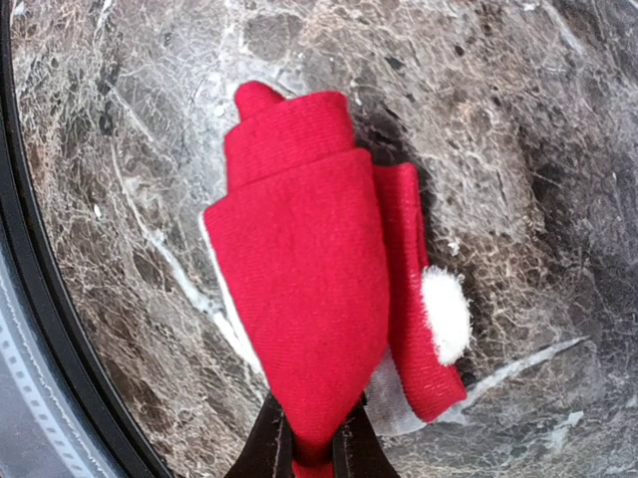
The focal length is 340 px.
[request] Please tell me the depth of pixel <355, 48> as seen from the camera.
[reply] Looks like 80 mm.
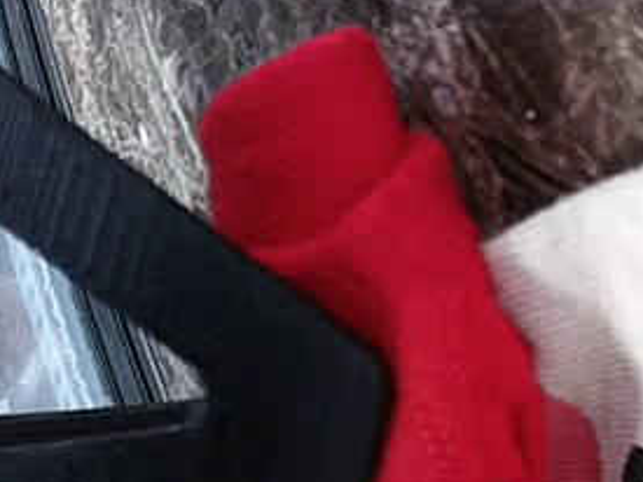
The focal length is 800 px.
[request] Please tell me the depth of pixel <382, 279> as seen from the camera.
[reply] Looks like 67 mm.
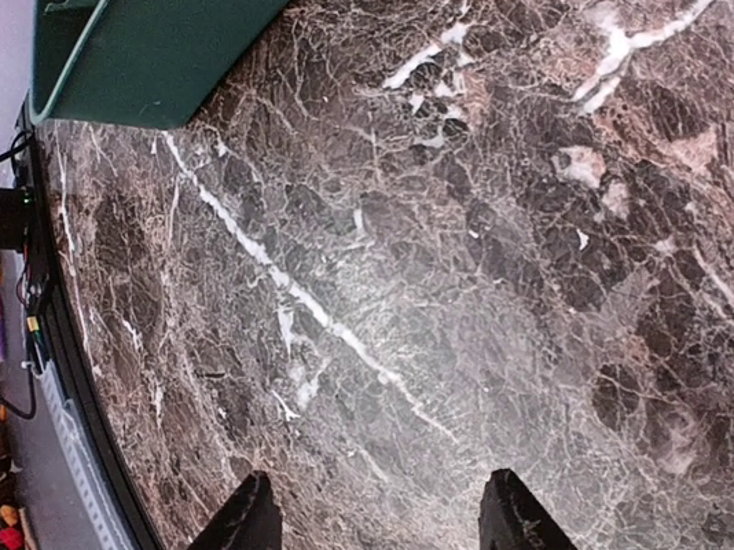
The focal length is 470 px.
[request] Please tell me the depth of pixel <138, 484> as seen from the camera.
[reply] Looks like 283 mm.
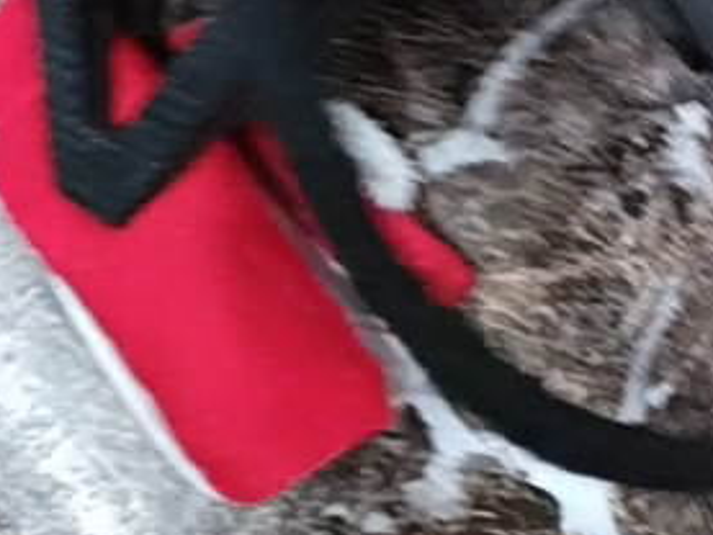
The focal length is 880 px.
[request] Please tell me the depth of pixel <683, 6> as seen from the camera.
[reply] Looks like 97 mm.
